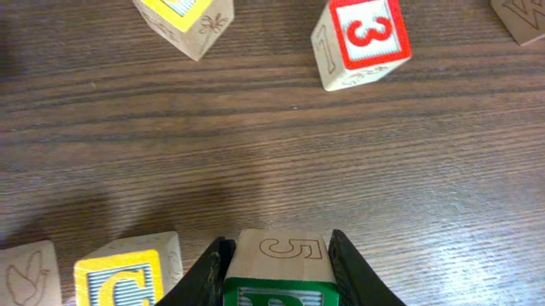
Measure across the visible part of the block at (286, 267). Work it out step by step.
Real span ~ 2.7 cm
Edge pixels: (229, 267), (331, 267)
Span in the image = 331 - 229 = 102 px
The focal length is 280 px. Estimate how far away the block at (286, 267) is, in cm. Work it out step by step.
Depth = focal length * real span / span in the image = 280 * 2.7 / 102 = 7.4 cm
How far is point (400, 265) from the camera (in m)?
0.138
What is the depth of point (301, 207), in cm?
13.6
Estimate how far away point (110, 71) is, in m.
0.131
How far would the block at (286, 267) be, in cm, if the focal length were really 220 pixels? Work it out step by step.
Depth = focal length * real span / span in the image = 220 * 2.7 / 102 = 5.8 cm
